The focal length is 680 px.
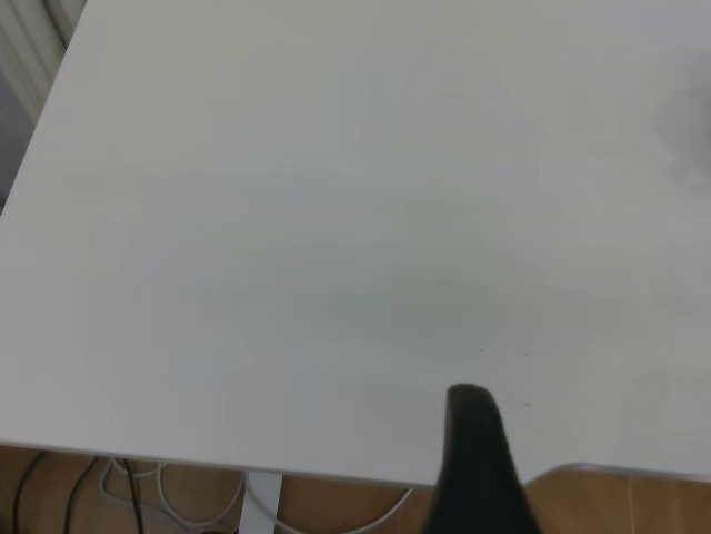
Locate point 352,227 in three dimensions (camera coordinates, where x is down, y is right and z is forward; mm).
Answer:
(-38, -8, 540)

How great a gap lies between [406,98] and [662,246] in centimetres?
24.3

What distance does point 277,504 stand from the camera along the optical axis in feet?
3.69

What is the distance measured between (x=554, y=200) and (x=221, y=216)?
268 mm

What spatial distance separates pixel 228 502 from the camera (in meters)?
1.17

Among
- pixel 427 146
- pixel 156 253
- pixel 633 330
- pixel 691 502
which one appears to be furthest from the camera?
pixel 691 502

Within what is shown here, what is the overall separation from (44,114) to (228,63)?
0.534ft

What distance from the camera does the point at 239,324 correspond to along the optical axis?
1.659 feet

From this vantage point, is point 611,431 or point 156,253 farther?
point 156,253

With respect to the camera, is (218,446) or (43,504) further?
(43,504)

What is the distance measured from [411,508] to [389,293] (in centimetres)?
42.8

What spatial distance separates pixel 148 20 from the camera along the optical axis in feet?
2.09

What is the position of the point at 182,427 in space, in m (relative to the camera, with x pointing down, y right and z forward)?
(0.106, -0.125, 0.473)

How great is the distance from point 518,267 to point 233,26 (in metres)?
0.35

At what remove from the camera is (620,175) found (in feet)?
1.83

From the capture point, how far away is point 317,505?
112.7cm

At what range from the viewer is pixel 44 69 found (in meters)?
0.70

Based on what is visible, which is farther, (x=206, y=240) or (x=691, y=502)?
(x=691, y=502)

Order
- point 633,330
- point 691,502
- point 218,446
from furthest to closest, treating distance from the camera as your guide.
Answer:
1. point 691,502
2. point 633,330
3. point 218,446

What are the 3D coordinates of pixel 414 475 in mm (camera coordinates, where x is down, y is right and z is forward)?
(28, 7, 95)

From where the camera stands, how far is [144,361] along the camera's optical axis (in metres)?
0.49

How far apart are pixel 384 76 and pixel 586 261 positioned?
240mm

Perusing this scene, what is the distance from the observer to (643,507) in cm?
111.7
